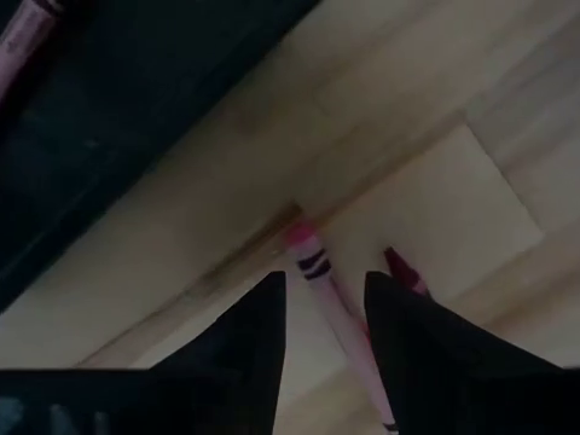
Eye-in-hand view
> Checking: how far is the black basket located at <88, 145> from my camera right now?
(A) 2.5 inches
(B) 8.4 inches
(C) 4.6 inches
(C)
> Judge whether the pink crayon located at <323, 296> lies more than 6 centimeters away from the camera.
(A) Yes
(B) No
(A)
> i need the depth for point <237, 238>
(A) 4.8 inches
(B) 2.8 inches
(A)
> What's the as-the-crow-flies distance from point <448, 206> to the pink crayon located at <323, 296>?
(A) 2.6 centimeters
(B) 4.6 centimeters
(B)
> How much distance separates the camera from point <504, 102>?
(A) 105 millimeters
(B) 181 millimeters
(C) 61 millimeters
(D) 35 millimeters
(A)
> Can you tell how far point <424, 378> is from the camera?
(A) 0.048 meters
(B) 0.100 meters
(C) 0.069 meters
(C)
